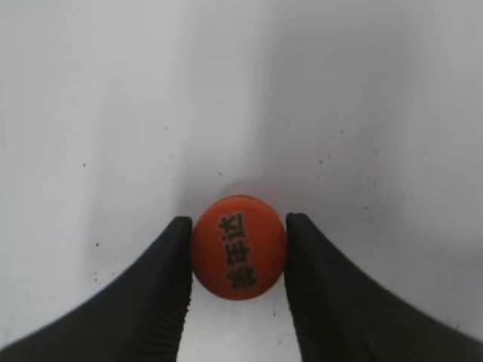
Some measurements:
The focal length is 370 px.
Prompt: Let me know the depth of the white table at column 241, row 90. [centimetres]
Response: Estimated at 12.4 cm.

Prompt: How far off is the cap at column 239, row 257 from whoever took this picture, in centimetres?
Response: Close to 10.1 cm.

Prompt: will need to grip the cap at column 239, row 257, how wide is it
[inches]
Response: My estimate is 1.1 in.

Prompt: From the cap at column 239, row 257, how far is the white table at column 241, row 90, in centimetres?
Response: Somewhere around 5.5 cm.

